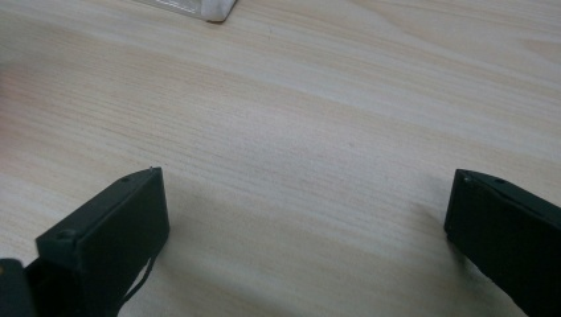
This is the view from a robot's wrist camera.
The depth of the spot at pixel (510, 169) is 11 centimetres.
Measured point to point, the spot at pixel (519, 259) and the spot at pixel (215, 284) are 8 centimetres apart.
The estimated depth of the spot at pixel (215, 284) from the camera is 9 centimetres.
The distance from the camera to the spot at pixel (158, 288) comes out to 9 centimetres.
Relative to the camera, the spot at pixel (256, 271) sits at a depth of 9 centimetres.
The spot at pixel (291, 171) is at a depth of 11 centimetres.
